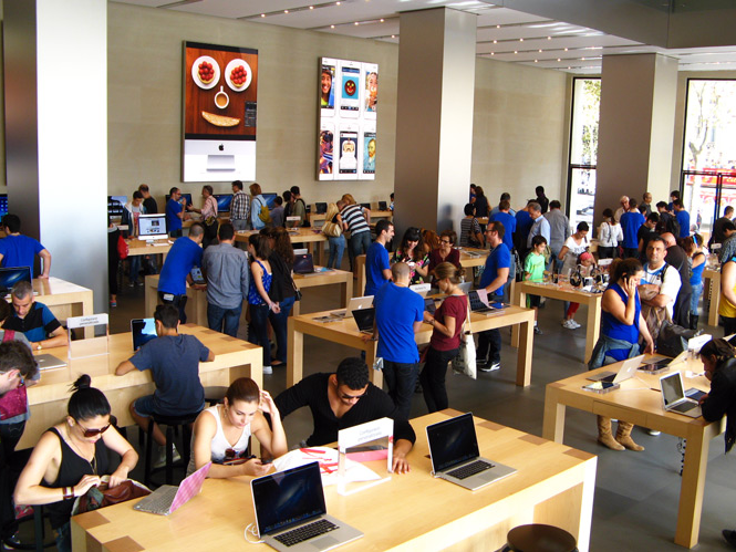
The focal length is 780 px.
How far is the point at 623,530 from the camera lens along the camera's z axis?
15.5 feet

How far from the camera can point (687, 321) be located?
28.5ft

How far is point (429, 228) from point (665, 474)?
6.59m

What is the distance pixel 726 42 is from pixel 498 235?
836 cm

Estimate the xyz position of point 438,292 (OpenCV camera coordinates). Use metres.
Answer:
(0.76, 0.18, 8.37)

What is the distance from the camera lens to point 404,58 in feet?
38.8

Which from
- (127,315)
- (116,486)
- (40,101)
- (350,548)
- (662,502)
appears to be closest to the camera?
(350,548)

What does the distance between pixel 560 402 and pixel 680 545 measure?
109cm

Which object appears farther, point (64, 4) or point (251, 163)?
point (251, 163)

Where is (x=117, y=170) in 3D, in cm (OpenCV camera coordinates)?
(-409, -172, 1273)

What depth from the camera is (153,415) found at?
189 inches

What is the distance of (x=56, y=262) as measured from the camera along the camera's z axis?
7823 mm

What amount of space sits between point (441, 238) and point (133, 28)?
703 cm

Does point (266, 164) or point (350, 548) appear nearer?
point (350, 548)

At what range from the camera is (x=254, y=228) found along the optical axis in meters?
13.0

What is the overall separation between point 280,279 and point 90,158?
7.75 feet

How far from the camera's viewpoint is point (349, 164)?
16141 mm

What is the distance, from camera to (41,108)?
7455 millimetres

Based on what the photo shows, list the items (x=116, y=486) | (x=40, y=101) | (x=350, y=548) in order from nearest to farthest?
(x=350, y=548), (x=116, y=486), (x=40, y=101)

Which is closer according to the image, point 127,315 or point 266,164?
point 127,315

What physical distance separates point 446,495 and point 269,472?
79cm

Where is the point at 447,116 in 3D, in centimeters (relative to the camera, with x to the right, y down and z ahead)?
(118, -236, 1151)

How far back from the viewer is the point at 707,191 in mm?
18947
